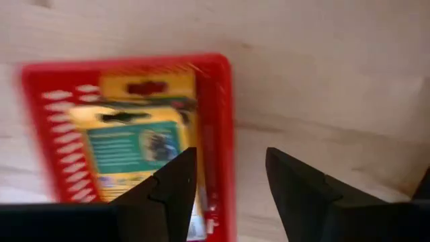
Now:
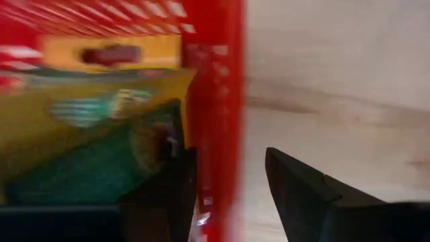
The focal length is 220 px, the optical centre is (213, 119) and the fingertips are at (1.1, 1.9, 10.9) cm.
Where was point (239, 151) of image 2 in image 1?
[232, 161]
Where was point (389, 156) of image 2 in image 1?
[339, 164]
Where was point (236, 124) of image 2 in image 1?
[228, 140]
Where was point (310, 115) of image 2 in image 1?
[279, 134]
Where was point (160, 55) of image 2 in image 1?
[180, 87]
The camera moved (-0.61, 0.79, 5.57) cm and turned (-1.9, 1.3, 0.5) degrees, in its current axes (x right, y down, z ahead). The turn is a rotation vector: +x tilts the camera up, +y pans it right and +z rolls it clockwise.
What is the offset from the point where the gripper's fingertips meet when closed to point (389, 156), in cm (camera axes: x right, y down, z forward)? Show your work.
Same point in image 1: (339, 164)
Lens distortion: small
Without the rotation = (339, 164) rotated by (1.9, -1.3, -0.5) degrees = (332, 155)
Disparity in x = 332 − 389 = -57 px
Pixels from centre = 332 − 213 = 119 px
Depth = (focal length × move right − pixels from centre × move ahead) / disparity = (220 × (-0.61) − 119 × 5.57) / (-57) = (-134.2 − 662.83) / (-57) = -797.03 / (-57) = 14.0 cm
Right of the camera = (x − centre x) × depth / focal length = (389 − 213) × 14.0 / 220 = 11.2 cm
Down from the camera = (y − centre y) × depth / focal length = (156 − 119) × 14.0 / 220 = 2.4 cm
From the fingertips = (right, down, depth) − fingertips = (11.2, 2.4, 14.0) − (1.1, 1.9, 10.9) = (10.1, 0.5, 3.1) cm
Between the fingers? no
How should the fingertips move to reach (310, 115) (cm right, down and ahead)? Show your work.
Same point in image 1: (279, 134)
Lens distortion: small
Without the rotation = (279, 134) rotated by (1.9, -1.3, -0.5) degrees = (274, 126)
Disparity in x = 274 − 310 = -36 px
Pixels from centre = 274 − 213 = 61 px
Depth = (focal length × move right − pixels from centre × move ahead) / disparity = (220 × (-0.61) − 61 × 5.57) / (-36) = (-134.2 − 339.77) / (-36) = -473.97 / (-36) = 13.2 cm
Right of the camera = (x − centre x) × depth / focal length = (310 − 213) × 13.2 / 220 = 5.8 cm
Down from the camera = (y − centre y) × depth / focal length = (115 − 119) × 13.2 / 220 = -0.2 cm
From the fingertips = (right, down, depth) − fingertips = (5.8, -0.2, 13.2) − (1.1, 1.9, 10.9) = (4.7, -2.1, 2.3) cm
Between the fingers? no
